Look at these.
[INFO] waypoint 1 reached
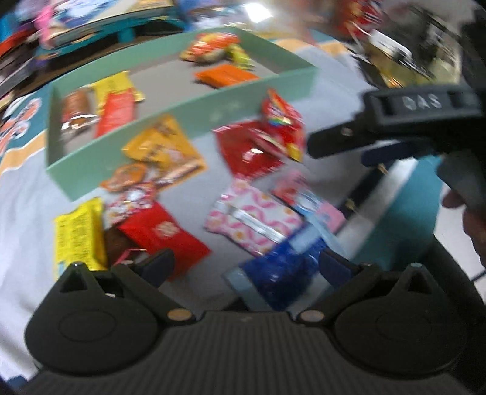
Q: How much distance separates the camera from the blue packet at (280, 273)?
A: approx. 0.175m
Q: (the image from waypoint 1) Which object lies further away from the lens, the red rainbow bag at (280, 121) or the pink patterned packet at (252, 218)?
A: the red rainbow bag
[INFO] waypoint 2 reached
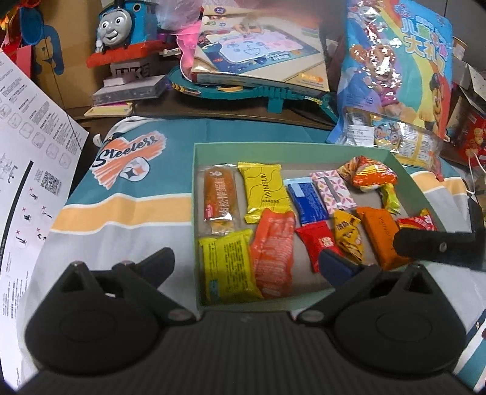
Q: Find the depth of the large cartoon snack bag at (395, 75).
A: approx. 0.380m
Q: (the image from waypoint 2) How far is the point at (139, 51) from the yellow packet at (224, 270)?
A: approx. 0.477m
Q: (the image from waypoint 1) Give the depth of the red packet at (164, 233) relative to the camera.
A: approx. 0.174m
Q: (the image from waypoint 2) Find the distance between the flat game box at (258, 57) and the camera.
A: approx. 0.439m
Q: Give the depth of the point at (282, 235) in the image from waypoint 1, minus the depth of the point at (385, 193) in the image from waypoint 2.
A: -0.152m
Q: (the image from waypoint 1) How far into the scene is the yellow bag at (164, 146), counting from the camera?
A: approx. 0.207m
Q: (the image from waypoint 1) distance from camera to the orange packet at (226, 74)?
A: approx. 0.311m
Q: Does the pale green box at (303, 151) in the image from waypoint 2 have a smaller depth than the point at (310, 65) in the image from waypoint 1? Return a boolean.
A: false
